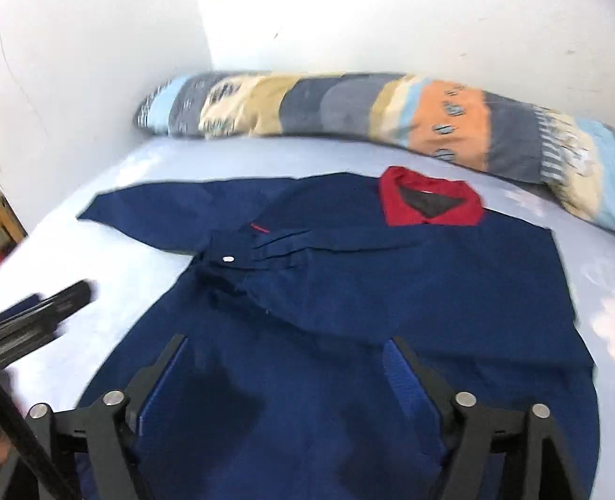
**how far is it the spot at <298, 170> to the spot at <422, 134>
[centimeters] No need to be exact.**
Just about 28 cm.

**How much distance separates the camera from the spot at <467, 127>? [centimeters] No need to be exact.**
About 49 cm.

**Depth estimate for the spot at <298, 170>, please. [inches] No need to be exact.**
24 in.

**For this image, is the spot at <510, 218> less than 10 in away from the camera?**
no

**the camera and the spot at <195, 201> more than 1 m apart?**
no

